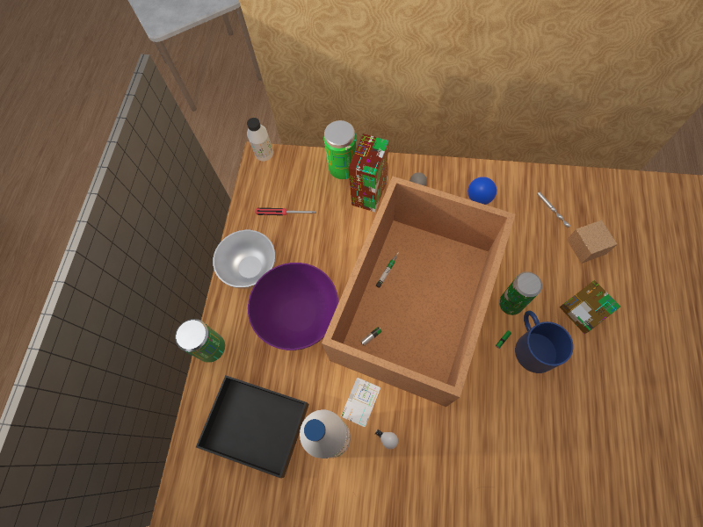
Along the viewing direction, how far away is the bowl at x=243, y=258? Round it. Around 1.10 meters
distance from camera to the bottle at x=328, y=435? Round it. Around 0.72 meters
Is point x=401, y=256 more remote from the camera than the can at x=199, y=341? Yep
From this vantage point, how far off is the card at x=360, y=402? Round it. Around 0.97 meters
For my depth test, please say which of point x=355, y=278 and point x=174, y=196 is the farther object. Point x=174, y=196
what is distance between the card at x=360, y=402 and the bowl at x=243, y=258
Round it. Around 0.43 meters
